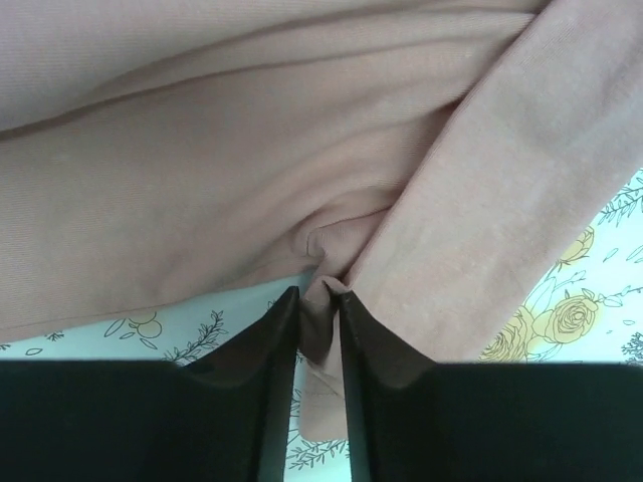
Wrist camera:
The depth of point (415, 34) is 126 millimeters.
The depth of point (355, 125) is 137 millimeters.
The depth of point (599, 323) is 192 millimeters.
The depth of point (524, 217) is 158 millimeters.
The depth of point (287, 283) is 153 millimeters.
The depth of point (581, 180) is 153 millimeters.
